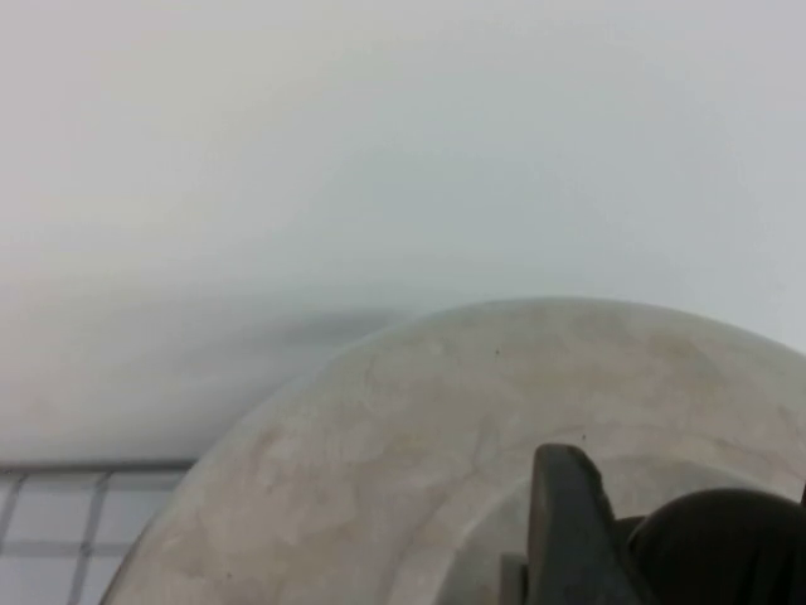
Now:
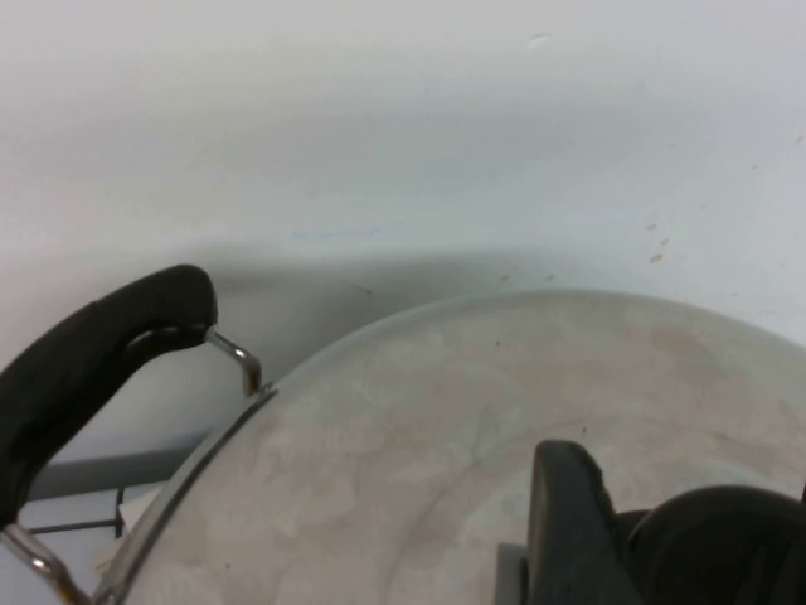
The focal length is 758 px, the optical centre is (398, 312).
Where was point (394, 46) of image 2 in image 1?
[548, 226]
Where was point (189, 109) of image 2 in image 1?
[440, 251]
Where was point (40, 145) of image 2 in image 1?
[363, 265]
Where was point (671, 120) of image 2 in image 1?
[696, 272]
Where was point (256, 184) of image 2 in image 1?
[461, 292]
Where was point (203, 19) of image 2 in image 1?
[459, 210]
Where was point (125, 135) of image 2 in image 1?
[405, 263]
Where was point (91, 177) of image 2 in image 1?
[380, 283]
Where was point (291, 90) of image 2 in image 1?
[492, 245]
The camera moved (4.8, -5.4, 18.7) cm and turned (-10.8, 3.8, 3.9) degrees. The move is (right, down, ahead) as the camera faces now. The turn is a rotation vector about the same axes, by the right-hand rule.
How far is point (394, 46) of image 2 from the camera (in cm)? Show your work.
In image 1: (548, 226)
Lens distortion: small
Without the rotation = (548, 226) rotated by (10.8, -3.8, -3.9) degrees = (490, 69)
Parallax in x = 490 − 394 = 96 px
Pixels from centre = 490 − 398 = 92 px
Depth = (focal length × move right − pixels from centre × move ahead) ÷ parallax = (758 × 4.8 − 92 × 18.7) ÷ 96 = (3638.4 − 1720.4) ÷ 96 = 1918 ÷ 96 = 20.0 cm
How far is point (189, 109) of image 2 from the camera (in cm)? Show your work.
In image 1: (440, 251)
Lens distortion: small
Without the rotation = (440, 251) rotated by (10.8, -3.8, -3.9) degrees = (381, 102)
Parallax in x = 381 − 189 = 192 px
Pixels from centre = 381 − 398 = -17 px
Depth = (focal length × move right − pixels from centre × move ahead) ÷ parallax = (758 × 4.8 − (-17) × 18.7) ÷ 192 = (3638.4 − (-317.9)) ÷ 192 = 3956.3 ÷ 192 = 20.6 cm
